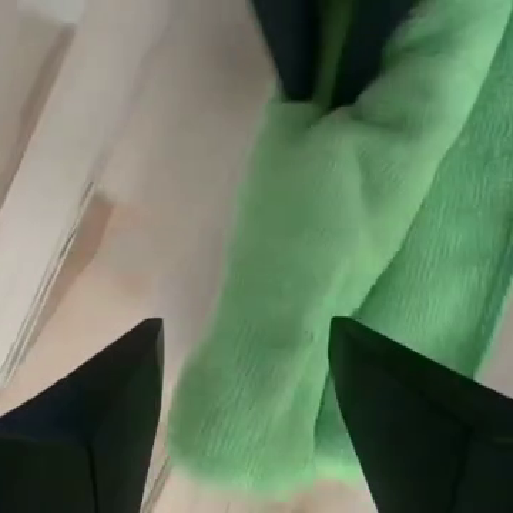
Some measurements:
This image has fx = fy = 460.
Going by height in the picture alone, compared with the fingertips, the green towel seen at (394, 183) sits higher.
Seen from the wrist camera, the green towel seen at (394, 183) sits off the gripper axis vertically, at 1.2 inches up.
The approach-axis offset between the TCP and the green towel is 1.3 inches.
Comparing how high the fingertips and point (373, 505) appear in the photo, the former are higher.
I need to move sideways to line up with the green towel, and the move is 1.7 inches to the right.
